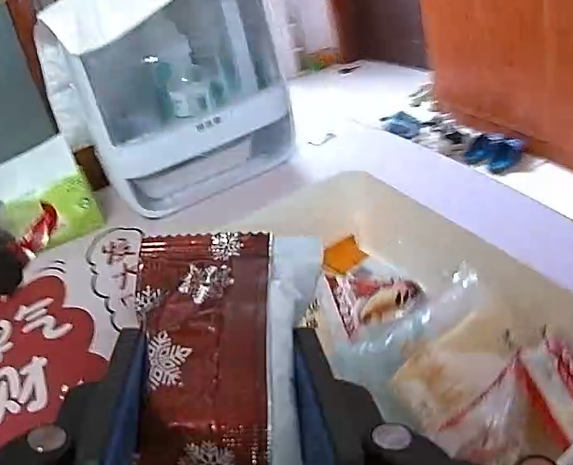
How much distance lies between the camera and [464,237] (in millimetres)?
366

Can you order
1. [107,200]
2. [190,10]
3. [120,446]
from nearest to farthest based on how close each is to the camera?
[120,446] → [190,10] → [107,200]

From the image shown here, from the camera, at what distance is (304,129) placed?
775 millimetres

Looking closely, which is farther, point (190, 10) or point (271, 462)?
point (190, 10)

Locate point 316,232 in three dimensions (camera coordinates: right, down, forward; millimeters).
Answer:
(28, 1, 475)

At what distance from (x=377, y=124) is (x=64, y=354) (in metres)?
2.190

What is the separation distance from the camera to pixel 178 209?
641mm

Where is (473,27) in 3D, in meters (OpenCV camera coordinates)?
(0.809, -0.836, 1.882)

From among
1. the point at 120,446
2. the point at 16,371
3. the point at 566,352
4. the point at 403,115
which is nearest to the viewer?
the point at 120,446

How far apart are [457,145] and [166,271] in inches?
83.56

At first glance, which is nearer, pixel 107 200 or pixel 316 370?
pixel 316 370

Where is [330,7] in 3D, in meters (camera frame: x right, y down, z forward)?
(0.330, -1.486, 3.114)

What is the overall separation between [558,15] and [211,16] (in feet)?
5.025

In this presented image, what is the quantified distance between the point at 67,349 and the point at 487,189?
1.611 feet

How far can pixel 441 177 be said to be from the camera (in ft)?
1.947

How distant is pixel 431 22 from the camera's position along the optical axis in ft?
6.792

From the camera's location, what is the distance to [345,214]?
0.483 metres

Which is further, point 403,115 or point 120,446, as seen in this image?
point 403,115

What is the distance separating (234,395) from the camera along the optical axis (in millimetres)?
109

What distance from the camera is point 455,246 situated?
1.244ft

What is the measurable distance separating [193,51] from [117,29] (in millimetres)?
113

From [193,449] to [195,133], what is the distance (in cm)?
51.6

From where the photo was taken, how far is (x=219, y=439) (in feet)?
0.342
